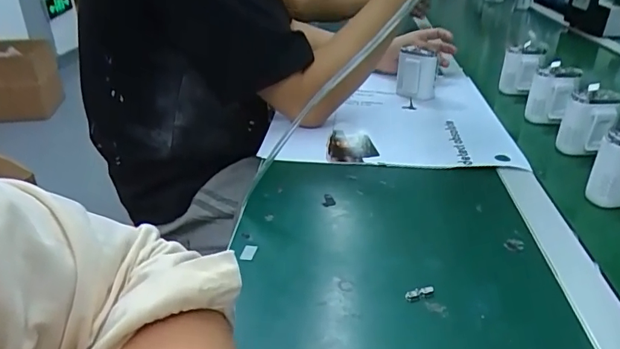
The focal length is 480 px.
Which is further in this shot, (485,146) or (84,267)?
(485,146)

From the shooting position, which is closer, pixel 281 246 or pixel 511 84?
pixel 281 246

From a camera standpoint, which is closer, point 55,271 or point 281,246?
point 55,271

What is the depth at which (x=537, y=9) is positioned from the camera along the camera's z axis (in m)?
1.60

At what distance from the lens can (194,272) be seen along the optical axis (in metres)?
0.28

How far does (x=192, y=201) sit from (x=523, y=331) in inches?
21.40

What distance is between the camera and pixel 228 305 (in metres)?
0.29

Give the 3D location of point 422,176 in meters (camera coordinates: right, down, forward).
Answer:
(0.138, 0.002, 0.585)

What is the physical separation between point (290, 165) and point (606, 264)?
1.282ft

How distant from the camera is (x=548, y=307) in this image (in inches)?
15.07

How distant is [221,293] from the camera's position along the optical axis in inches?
10.79

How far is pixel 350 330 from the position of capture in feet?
1.19

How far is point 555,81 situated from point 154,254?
61.9 cm

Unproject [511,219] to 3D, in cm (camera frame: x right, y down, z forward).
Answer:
(20.7, 4.6, 48.9)

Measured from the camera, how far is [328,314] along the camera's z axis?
37.5 cm

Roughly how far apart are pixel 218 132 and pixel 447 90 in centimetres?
41.0

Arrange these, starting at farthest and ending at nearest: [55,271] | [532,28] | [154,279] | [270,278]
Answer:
[532,28] → [270,278] → [154,279] → [55,271]

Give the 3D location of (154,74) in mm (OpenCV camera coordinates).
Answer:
(-235, -151, 728)

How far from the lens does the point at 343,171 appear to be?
597 mm

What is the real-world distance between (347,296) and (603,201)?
33.0 cm

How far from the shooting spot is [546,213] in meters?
0.48

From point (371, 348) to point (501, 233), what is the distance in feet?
0.66

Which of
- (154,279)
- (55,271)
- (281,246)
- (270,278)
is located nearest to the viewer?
(55,271)
